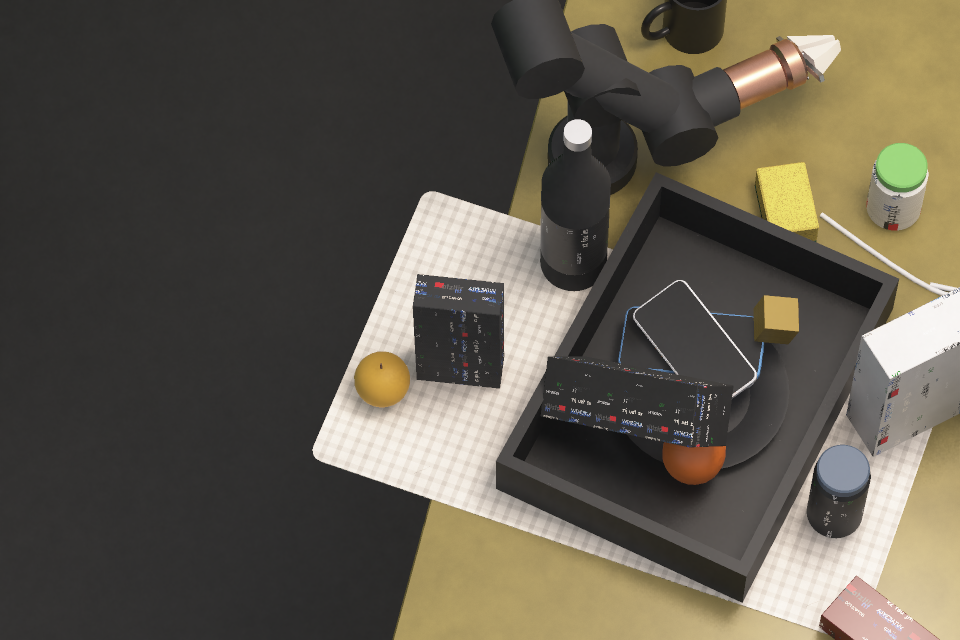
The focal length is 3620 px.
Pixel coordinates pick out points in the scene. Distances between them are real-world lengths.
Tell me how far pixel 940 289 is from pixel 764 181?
23.4cm

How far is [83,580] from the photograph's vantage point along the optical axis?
15.755 feet

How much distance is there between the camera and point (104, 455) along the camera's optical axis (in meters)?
4.883

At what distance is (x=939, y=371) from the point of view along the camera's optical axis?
388.2 centimetres

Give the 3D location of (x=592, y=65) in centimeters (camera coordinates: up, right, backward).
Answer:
(27.6, 12.2, -392.6)

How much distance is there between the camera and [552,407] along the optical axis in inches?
155.54

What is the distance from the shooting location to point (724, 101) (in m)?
4.053

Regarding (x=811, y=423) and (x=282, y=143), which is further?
(x=282, y=143)

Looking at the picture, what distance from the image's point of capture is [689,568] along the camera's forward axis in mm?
3920

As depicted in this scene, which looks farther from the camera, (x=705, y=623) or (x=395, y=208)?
(x=395, y=208)

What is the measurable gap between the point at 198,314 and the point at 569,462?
110.0 cm

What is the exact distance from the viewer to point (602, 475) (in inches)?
157.32

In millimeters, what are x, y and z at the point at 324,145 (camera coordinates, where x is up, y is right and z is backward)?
(246, -219, -5093)

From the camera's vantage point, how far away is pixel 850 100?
4.210 meters

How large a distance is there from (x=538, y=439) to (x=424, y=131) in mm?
1165

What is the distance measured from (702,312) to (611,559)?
0.965 ft

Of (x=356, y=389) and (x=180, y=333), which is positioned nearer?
(x=356, y=389)
